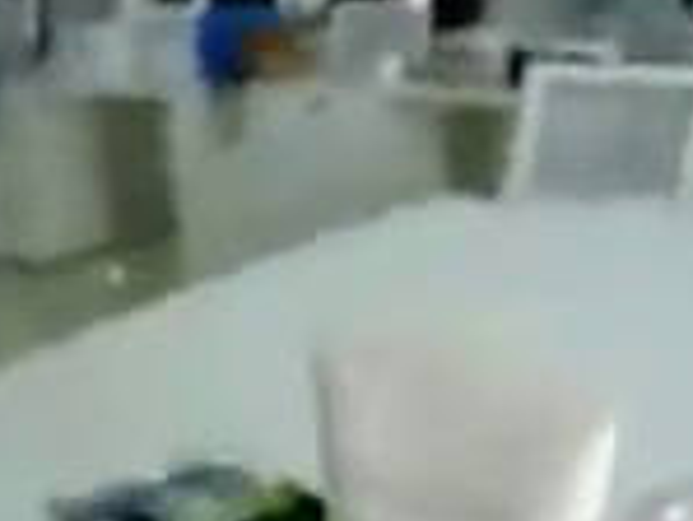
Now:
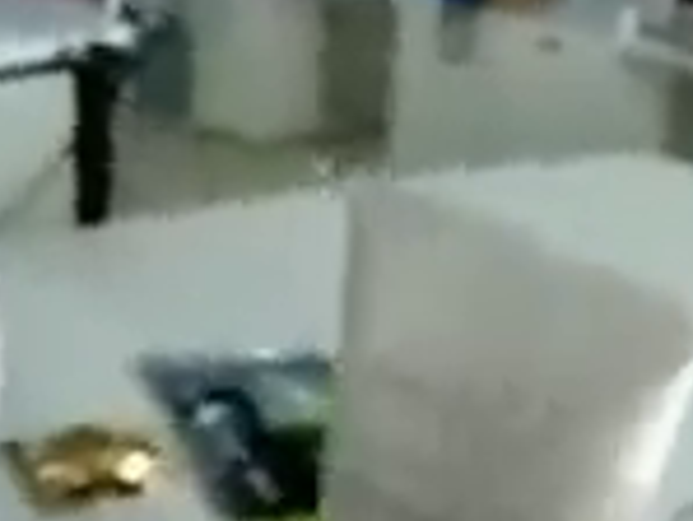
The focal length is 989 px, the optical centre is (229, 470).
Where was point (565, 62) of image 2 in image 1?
[334, 120]
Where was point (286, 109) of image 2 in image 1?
[73, 225]
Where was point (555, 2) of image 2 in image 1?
[315, 62]
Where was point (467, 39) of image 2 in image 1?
[238, 119]
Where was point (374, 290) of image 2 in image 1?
[344, 418]
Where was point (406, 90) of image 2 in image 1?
[190, 183]
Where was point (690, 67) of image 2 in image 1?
[461, 99]
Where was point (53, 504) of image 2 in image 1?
out of view
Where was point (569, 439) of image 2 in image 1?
[528, 495]
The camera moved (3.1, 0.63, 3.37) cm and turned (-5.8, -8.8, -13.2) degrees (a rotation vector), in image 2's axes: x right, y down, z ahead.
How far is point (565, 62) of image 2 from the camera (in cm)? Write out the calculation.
Match in image 1: (334, 120)
Lens distortion: too large to triangulate
Estimated depth: about 250.5 cm
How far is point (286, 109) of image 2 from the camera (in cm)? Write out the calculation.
Match in image 1: (73, 225)
Lens distortion: too large to triangulate
Estimated depth: about 365.3 cm
